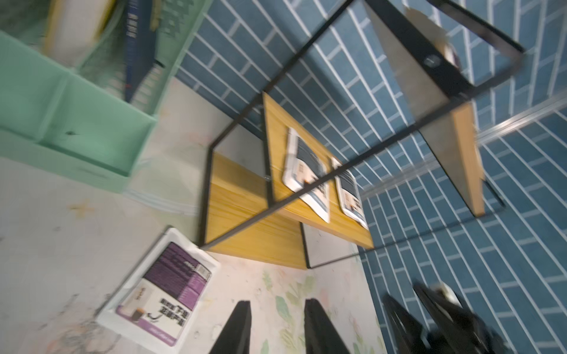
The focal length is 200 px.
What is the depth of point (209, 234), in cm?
33.5
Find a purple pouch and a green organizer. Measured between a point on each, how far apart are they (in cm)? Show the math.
Purple pouch: at (165, 288), depth ≈ 26.6 cm
Green organizer: at (76, 122), depth ≈ 24.2 cm
Difference in the image plane ≈ 22.2 cm
Depth difference = 26.6 − 24.2 = 2.4 cm
Total distance = √(difference in the image plane² + depth difference²) = √(22.2² + 2.4²) = 22.3 cm
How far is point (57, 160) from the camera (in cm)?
21.6
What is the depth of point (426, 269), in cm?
66.7
